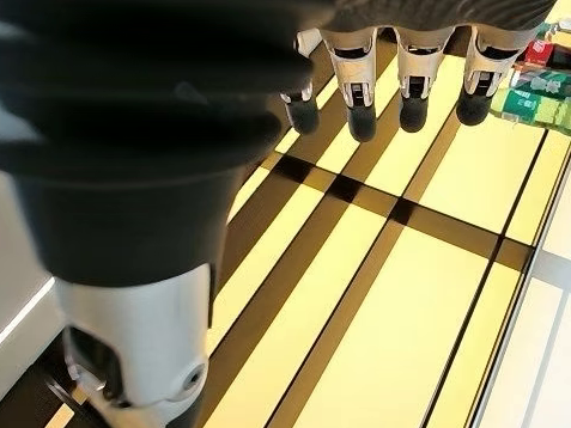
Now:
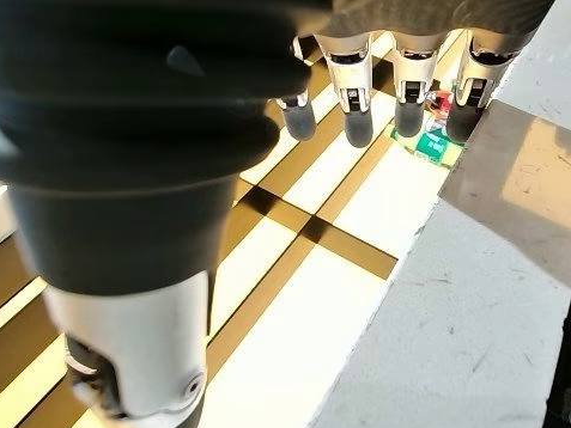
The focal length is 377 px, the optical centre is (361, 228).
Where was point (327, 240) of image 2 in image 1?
[415, 223]
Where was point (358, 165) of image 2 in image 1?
[438, 138]
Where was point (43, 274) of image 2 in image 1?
on the gripper
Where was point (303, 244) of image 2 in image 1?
[390, 229]
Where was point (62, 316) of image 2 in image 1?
on the gripper
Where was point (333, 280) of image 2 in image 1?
[427, 264]
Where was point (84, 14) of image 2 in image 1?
on the gripper
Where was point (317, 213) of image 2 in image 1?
[401, 195]
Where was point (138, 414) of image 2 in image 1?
on the gripper
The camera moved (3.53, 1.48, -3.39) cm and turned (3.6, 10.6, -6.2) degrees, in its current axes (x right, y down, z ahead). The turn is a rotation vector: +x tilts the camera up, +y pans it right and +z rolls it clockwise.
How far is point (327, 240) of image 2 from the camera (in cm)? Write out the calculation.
Match in image 1: (415, 223)
Lens distortion: small
Without the rotation = (415, 223) rotated by (-3.6, -10.6, 6.2) degrees = (344, 249)
Disparity in x = 344 - 327 = 17 px
Pixels from centre = 344 - 361 = -17 px
Depth = (focal length · move right - pixels from centre · move ahead) / disparity = (377 · 3.53 - (-17) · (-3.39)) / 17 = (1330.81 - 57.63) / 17 = 1273.18 / 17 = 74.9 cm
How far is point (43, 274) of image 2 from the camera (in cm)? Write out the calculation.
Match in image 1: it moves with the camera, so can't triangulate
Depth by eye ≈ 6.0 cm
